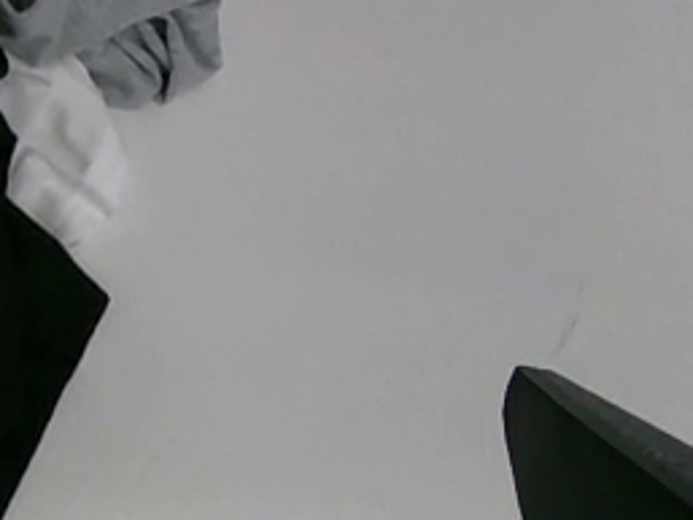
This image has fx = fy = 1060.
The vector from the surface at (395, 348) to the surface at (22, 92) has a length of 18.1cm.
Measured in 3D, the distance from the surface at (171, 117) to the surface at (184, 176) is 2.8cm.
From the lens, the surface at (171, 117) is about 44.5cm away.
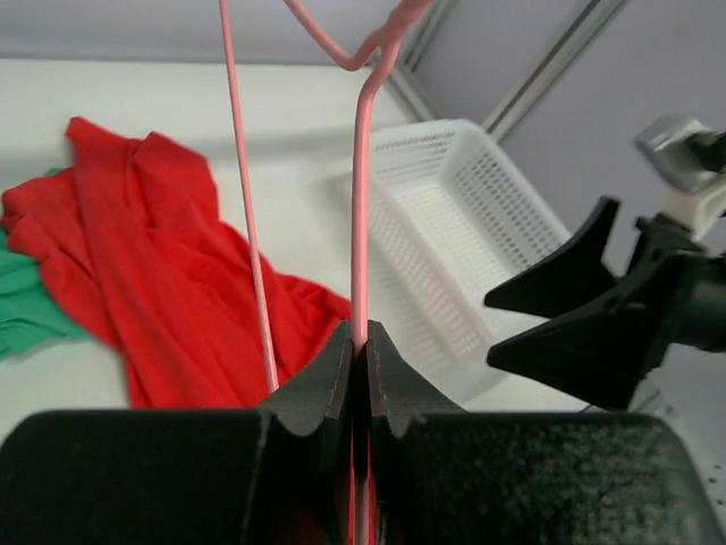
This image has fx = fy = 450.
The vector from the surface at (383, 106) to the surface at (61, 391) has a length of 67.4cm.
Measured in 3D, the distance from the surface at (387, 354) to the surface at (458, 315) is 41.9cm.
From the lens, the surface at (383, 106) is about 82.1cm away.
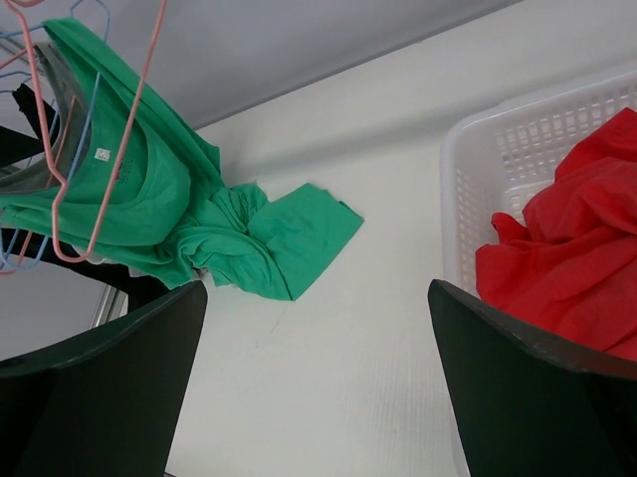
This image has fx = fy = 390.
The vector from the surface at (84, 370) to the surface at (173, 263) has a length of 61.3cm.
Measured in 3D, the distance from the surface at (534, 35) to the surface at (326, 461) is 61.6cm.
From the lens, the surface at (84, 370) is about 7.5cm away.
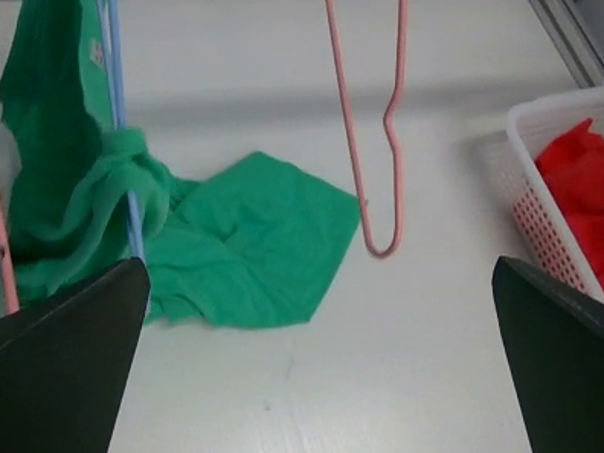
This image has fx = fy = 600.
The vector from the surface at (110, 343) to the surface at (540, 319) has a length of 8.9cm.
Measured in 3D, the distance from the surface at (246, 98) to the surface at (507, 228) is 35.1cm.
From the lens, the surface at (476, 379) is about 62.7cm away.
